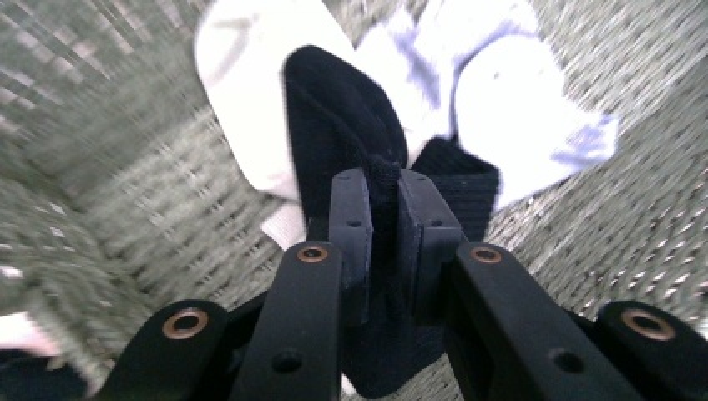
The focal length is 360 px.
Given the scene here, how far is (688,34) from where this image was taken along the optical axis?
8.82 inches

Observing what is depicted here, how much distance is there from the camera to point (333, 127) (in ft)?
0.507

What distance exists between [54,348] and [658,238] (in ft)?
0.945

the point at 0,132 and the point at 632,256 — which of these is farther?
the point at 632,256

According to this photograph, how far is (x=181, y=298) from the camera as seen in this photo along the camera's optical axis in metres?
0.179

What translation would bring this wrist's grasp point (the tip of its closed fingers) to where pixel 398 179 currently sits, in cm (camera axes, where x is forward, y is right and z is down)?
(0.6, 0.4, -0.9)

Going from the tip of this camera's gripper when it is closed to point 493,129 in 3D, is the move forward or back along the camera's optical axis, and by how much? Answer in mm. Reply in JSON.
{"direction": "forward", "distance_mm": 62}

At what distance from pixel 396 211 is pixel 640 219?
0.185m

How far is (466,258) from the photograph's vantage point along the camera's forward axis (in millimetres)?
75

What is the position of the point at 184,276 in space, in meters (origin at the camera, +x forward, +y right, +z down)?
(0.180, -0.084, 0.038)

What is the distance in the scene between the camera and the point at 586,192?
0.680 ft

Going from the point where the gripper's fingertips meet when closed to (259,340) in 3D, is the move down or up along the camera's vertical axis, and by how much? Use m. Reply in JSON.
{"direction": "down", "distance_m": 0.019}

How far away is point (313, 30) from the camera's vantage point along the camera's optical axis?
0.611ft

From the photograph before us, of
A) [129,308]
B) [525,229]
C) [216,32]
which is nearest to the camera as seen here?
[129,308]

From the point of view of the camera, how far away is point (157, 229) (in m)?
0.180

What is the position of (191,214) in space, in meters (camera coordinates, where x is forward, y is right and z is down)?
(0.183, -0.082, 0.007)

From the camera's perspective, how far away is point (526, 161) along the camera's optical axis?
180 mm

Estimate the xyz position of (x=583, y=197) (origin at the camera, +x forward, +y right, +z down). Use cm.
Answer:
(20.7, 13.2, -0.2)

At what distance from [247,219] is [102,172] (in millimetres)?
75

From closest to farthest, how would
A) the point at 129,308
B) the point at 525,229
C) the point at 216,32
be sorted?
the point at 129,308, the point at 216,32, the point at 525,229

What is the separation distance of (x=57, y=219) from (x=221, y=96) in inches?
3.58

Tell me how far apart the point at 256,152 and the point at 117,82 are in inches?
3.12

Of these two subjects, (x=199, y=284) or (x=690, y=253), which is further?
(x=690, y=253)

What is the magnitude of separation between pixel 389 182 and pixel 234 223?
0.099 meters

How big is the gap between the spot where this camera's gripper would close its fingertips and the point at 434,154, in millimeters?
68

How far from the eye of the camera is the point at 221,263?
18.2 centimetres

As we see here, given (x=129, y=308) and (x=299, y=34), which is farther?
(x=299, y=34)
